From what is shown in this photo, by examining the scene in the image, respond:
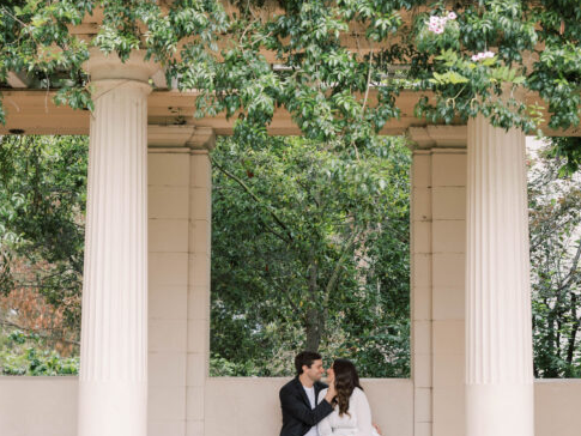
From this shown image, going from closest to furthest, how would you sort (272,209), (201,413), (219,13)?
(219,13)
(201,413)
(272,209)

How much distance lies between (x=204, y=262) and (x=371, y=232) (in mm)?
4186

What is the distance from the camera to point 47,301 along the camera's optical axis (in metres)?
16.2

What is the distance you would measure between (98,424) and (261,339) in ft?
22.0

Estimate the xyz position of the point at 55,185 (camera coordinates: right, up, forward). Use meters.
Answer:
(-3.36, 0.47, 15.17)

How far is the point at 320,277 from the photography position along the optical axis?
47.9 ft

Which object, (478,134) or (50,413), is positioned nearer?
(478,134)

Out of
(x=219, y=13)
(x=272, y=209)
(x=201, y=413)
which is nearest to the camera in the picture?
(x=219, y=13)

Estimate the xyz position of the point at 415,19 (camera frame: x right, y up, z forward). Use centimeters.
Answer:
(88, 141, 756)

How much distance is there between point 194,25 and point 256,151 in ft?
23.6

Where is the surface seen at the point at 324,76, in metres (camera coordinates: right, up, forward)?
(0.24, 1.01, 7.59)

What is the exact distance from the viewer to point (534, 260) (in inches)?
562

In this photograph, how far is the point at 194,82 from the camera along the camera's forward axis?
24.7 ft

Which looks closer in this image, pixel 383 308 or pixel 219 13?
pixel 219 13

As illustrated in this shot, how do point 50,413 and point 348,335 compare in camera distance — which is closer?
point 50,413

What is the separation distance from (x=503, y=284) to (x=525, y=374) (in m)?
0.70

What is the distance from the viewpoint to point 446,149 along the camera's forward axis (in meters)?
10.8

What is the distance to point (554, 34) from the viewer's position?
301 inches

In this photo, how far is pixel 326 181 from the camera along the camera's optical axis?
46.5 feet

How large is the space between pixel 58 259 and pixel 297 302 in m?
3.74

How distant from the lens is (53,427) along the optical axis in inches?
426

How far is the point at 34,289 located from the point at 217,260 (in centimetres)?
412

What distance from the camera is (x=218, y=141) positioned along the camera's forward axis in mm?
14783
